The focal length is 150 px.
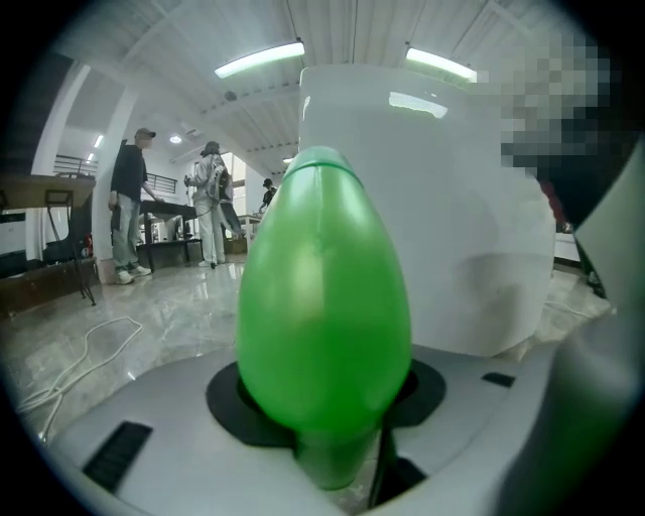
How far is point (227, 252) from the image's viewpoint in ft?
10.377

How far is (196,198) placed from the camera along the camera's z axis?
4.743 ft

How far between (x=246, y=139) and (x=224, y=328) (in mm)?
4684

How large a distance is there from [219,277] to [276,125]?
3.703 m

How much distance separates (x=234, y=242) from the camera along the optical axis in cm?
321.0

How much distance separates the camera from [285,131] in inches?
120.90

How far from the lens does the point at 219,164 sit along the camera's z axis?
1.464m

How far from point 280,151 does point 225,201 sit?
345.8cm

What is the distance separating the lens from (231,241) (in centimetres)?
319.5

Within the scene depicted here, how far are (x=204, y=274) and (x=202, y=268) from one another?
0.427m

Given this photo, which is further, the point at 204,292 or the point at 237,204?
the point at 237,204

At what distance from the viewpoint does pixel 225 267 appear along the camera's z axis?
1.543 m

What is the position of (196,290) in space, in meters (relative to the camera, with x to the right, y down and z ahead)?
(-0.824, 0.204, 0.784)

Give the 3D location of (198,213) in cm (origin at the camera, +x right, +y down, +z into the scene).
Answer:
(-153.2, -54.7, 147.0)

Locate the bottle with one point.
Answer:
(323,292)

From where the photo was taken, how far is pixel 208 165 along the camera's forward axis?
137.9 cm
